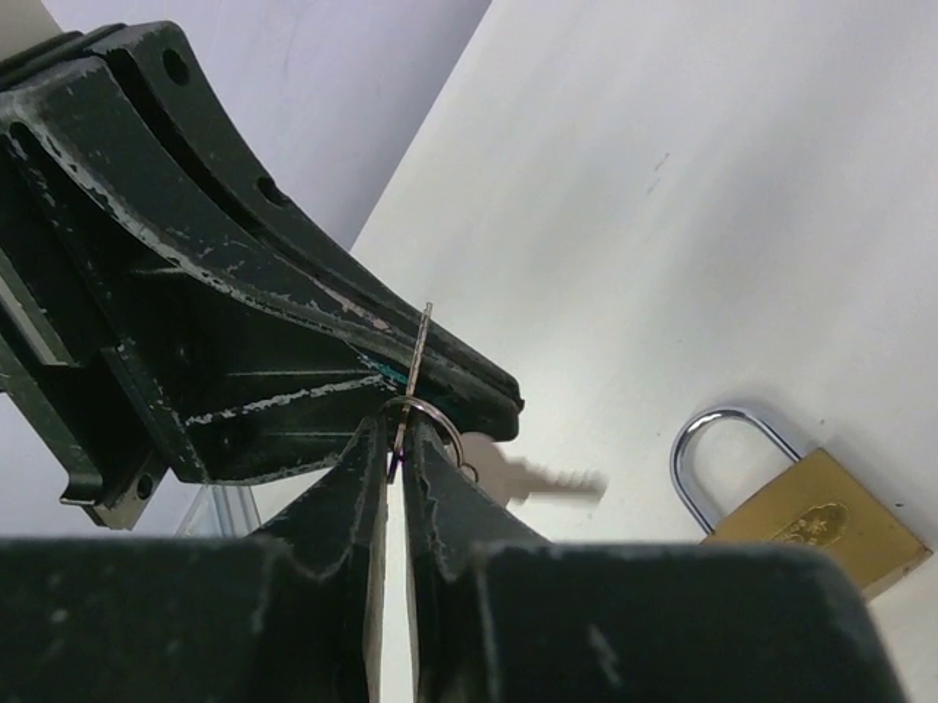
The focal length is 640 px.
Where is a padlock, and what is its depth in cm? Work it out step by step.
Pixel: (812, 508)
Edge pixels: (672, 448), (907, 572)
Size in the image = sqrt((907 - 672)**2 + (572 - 448)**2) = 266 px
Actual size ~ 10.6 cm
Distance = focal length * actual size / size in the image = 640 * 10.6 / 266 = 25.5 cm
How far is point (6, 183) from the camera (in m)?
0.109
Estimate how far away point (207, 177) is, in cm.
13.6
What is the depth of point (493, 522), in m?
0.083
